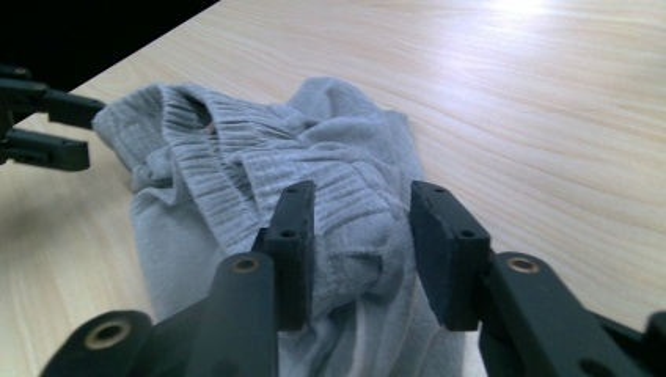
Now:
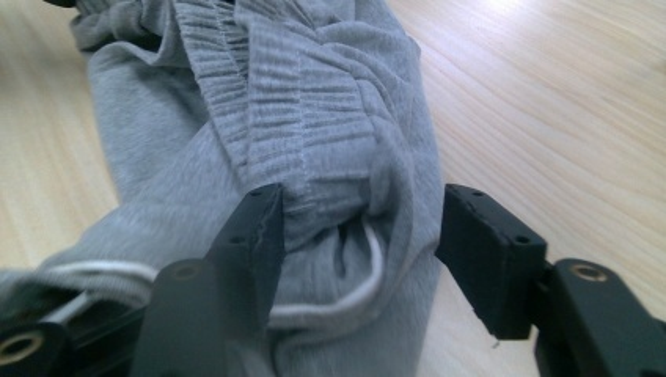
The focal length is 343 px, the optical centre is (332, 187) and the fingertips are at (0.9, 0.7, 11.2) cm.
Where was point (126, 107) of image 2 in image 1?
[158, 242]
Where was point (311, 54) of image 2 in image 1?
[303, 158]
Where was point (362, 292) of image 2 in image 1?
out of view
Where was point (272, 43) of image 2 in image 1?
[266, 164]
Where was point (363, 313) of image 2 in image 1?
out of view
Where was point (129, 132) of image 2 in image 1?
[163, 266]
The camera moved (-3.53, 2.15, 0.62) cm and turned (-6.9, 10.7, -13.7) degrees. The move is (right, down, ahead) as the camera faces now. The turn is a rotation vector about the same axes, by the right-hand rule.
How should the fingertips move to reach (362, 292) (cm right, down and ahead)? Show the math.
Same point in image 1: out of view, so can't triangulate
Depth by eye ≈ 10.2 cm
Right of the camera = (x − centre x) × depth ÷ focal length = (362 − 332) × 10.2 ÷ 343 = 0.9 cm
Down from the camera = (y − centre y) × depth ÷ focal length = (292 − 187) × 10.2 ÷ 343 = 3.1 cm
From the fingertips = (right, down, depth) − fingertips = (0.9, 3.1, 10.2) − (0.9, 0.7, 11.2) = (0.0, 2.4, -1.0) cm
Between the fingers? no
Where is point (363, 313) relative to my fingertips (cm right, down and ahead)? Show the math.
Same point in image 1: out of view, so can't triangulate
Depth by eye ≈ 10.6 cm
Right of the camera = (x − centre x) × depth ÷ focal length = (363 − 332) × 10.6 ÷ 343 = 1.0 cm
Down from the camera = (y − centre y) × depth ÷ focal length = (313 − 187) × 10.6 ÷ 343 = 3.9 cm
From the fingertips = (right, down, depth) − fingertips = (1.0, 3.9, 10.6) − (0.9, 0.7, 11.2) = (0.1, 3.2, -0.6) cm
Between the fingers? no
